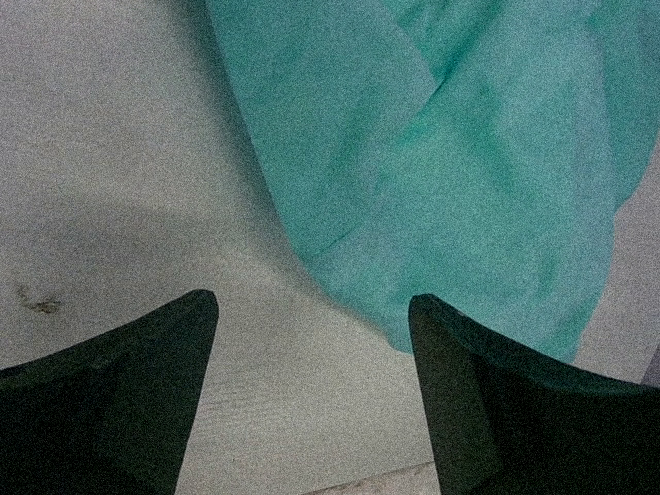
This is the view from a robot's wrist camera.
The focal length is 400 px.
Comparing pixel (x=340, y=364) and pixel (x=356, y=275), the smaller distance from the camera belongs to pixel (x=356, y=275).
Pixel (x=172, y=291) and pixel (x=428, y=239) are 0.143 meters apart.
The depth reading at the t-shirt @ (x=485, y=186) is 0.267 meters.
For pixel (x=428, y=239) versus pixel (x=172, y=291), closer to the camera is pixel (x=172, y=291).
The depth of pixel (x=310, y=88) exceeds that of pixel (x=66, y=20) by 0.034 meters.
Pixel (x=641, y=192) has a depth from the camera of 0.432 meters.
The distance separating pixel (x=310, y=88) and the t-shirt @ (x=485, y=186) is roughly 0.146 meters.
